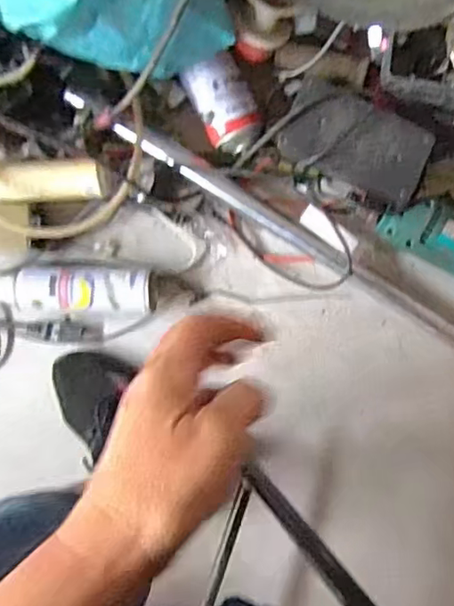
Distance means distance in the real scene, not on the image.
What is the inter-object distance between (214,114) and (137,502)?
0.508m

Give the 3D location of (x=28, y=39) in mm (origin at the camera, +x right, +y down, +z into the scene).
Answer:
(-171, -237, 553)

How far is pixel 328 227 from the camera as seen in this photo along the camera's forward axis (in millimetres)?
664

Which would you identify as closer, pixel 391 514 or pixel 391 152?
pixel 391 152

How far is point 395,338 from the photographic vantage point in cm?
69.8

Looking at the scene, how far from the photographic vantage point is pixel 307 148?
24.39 inches

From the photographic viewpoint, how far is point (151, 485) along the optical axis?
220 millimetres

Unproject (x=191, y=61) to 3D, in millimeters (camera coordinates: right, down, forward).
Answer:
(-30, -251, 606)

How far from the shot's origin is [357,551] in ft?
2.479

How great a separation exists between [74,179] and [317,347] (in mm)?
343

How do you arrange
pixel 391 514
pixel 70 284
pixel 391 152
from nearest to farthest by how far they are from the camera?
pixel 391 152, pixel 70 284, pixel 391 514

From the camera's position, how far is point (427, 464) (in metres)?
0.749

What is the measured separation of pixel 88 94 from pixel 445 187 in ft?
1.409

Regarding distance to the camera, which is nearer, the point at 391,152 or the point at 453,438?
the point at 391,152

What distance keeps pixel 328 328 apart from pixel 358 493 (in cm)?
23.9

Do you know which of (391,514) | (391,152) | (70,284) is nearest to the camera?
(391,152)

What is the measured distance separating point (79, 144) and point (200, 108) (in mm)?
133

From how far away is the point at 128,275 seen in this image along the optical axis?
2.215ft

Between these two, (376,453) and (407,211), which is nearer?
(407,211)

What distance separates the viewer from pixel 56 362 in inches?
28.34

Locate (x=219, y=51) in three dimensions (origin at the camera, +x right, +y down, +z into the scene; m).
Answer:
(-0.002, -0.260, 0.596)

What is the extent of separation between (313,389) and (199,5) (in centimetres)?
45.0

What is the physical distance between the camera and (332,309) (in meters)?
0.702
